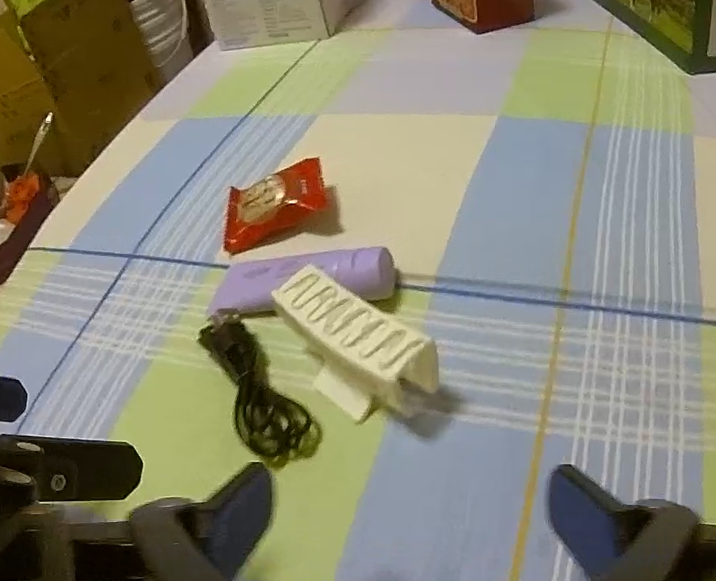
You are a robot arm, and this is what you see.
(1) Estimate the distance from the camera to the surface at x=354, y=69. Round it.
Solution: That's 20 inches.
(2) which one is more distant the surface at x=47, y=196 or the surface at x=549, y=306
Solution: That would be the surface at x=47, y=196.
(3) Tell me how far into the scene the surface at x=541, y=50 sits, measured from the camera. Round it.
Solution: About 19 inches from the camera.
